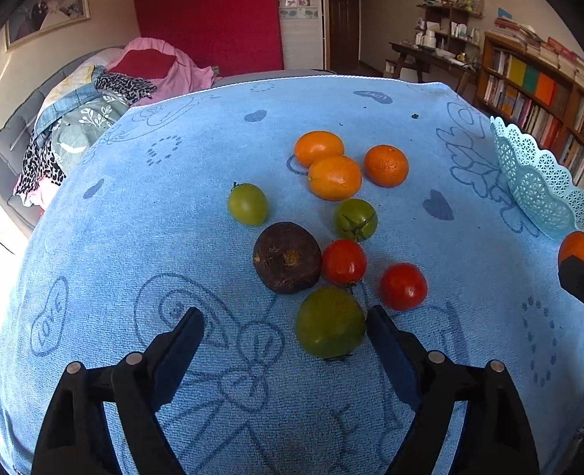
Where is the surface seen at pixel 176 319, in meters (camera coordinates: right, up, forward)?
(-0.071, -0.050, 0.129)

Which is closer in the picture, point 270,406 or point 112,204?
point 270,406

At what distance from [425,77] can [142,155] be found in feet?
9.931

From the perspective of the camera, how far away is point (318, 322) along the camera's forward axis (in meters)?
0.102

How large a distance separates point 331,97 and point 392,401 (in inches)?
15.46

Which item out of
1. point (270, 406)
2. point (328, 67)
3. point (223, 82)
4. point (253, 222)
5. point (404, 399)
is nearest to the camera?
point (404, 399)

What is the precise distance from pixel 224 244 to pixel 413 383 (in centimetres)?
14.2

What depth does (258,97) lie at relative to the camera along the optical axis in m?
0.343

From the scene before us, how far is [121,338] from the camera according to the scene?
11.6cm

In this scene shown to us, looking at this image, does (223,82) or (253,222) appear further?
(223,82)

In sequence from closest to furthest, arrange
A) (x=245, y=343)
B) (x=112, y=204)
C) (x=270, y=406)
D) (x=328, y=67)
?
(x=270, y=406), (x=245, y=343), (x=112, y=204), (x=328, y=67)

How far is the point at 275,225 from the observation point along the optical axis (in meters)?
0.139

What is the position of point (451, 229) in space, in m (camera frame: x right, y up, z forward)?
(0.132, 0.008, 0.166)

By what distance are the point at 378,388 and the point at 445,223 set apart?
0.140 metres

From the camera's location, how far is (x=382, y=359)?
88 mm

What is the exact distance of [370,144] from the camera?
0.240m

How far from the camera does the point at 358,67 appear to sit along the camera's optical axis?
3.528 meters

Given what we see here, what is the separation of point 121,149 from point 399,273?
0.378m

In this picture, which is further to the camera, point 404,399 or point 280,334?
point 280,334

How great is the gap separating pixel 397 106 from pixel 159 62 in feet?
5.726

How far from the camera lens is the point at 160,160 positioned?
23.7 cm

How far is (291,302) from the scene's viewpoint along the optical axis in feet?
0.450

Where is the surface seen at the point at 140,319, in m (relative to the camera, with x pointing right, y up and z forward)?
(-0.098, -0.053, 0.125)
